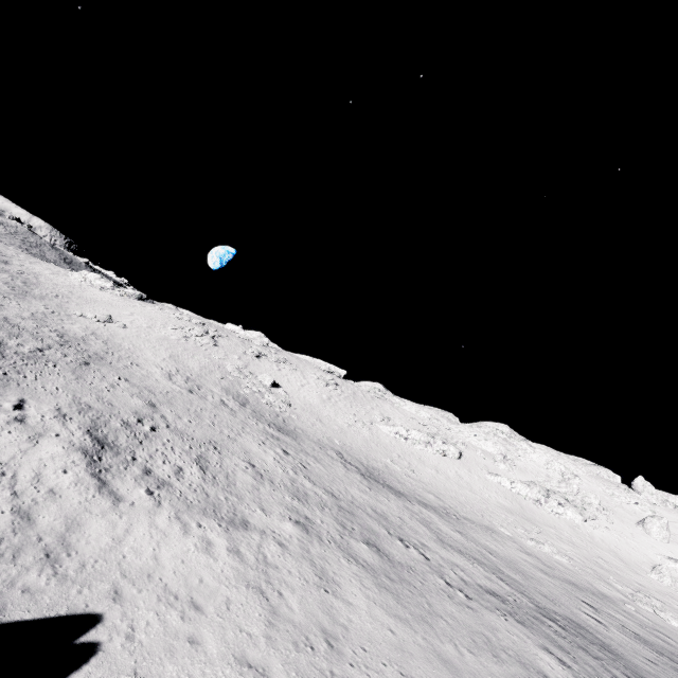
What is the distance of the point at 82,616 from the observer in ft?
26.6

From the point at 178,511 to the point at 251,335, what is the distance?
5894 centimetres

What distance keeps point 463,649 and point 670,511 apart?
57591mm

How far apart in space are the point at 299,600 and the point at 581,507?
158 ft

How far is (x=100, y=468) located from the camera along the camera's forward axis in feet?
46.6

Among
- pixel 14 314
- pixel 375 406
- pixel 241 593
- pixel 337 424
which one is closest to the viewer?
pixel 241 593

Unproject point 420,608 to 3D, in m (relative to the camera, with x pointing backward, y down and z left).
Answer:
(-13.38, 10.64, -3.20)

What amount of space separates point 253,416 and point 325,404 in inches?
700

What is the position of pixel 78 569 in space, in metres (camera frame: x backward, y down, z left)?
(-9.36, 6.36, 7.18)

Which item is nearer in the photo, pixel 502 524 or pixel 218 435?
pixel 218 435

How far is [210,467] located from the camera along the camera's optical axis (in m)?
18.4

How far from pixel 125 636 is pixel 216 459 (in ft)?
38.8

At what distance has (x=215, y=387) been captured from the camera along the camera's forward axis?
37.4m

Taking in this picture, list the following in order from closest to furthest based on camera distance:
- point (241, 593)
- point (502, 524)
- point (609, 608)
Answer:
point (241, 593)
point (609, 608)
point (502, 524)

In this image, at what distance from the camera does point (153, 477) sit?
15297mm

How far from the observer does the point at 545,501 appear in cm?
4266

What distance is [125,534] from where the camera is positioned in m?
11.4

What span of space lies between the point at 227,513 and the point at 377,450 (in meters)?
30.2

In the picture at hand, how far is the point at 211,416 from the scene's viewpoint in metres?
26.6

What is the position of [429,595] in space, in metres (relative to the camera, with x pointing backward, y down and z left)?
(-14.60, 11.07, -3.90)

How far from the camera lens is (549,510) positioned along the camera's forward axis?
41688 millimetres

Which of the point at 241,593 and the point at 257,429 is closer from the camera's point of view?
the point at 241,593

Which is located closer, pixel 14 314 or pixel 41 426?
pixel 41 426
